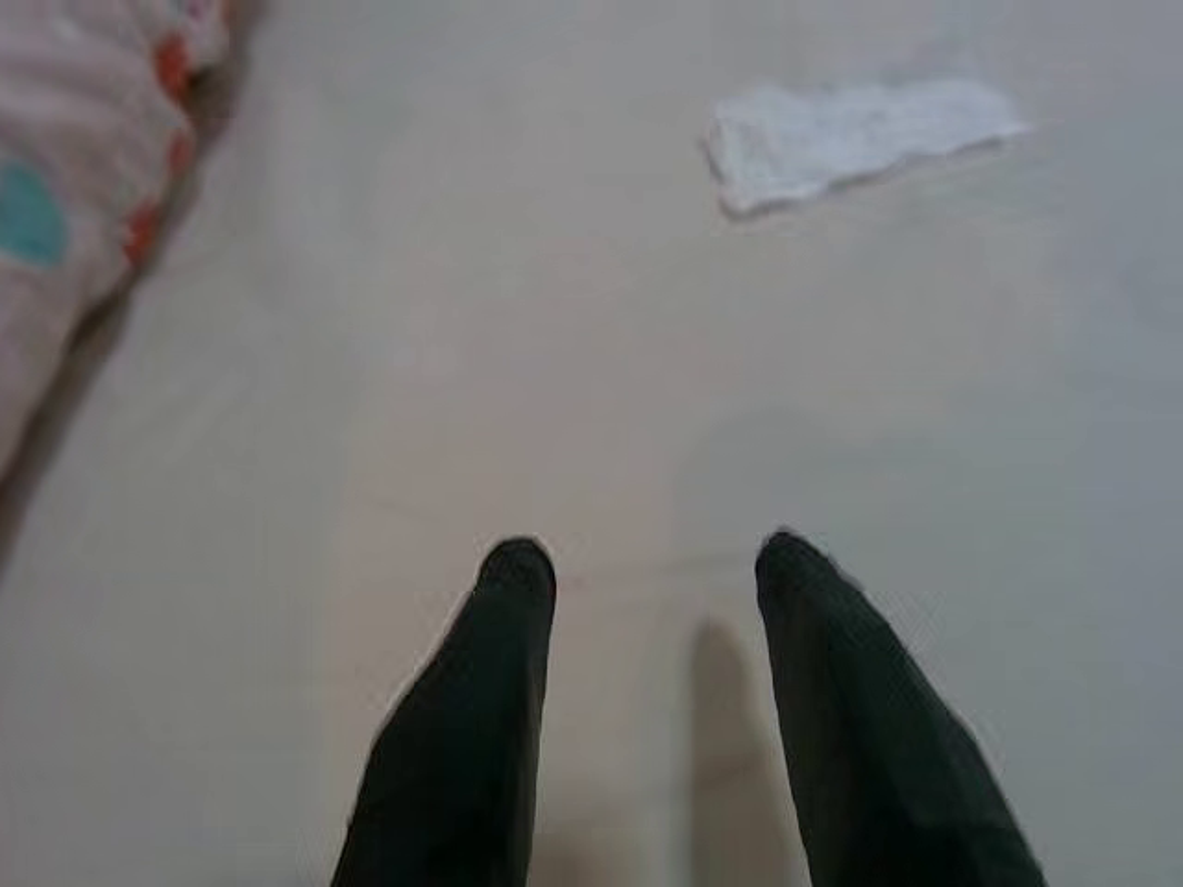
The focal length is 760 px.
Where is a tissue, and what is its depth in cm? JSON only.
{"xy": [851, 139], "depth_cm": 23.2}
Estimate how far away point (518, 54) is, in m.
0.32
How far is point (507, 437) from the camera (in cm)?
18.6
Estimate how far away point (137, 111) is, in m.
0.25
